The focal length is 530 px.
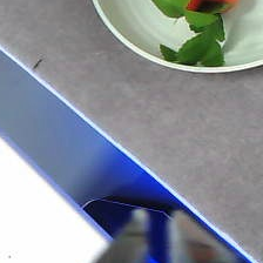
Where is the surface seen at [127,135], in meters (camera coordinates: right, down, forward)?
(-0.003, 0.003, 0.365)

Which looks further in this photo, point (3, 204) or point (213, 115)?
point (3, 204)

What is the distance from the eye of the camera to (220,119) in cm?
34.8

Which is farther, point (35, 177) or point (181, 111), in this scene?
point (35, 177)

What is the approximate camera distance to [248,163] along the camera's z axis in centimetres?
33.4

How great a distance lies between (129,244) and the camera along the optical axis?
112 mm

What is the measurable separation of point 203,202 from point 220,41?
109 mm

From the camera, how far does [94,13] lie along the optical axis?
1.313 feet

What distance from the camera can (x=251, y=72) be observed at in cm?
34.9

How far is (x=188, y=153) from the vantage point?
349 mm

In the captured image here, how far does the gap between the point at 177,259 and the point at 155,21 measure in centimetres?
29.1

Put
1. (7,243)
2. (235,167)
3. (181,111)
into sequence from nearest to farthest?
(235,167), (181,111), (7,243)

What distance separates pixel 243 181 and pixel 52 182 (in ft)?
0.47

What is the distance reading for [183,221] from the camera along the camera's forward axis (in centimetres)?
12.6

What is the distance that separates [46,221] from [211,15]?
182 mm

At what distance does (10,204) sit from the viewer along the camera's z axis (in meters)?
0.39

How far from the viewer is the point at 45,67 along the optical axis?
40.0 centimetres

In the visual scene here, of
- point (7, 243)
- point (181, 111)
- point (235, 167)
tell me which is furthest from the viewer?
point (7, 243)

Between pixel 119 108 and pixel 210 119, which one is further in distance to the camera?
pixel 119 108

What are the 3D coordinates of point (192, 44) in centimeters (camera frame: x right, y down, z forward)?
(4.0, -5.6, 33.9)

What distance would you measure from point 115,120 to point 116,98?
1.7cm

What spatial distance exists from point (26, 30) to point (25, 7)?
2.1 centimetres

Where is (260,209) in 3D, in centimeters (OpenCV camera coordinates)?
(8.0, 4.8, 32.4)
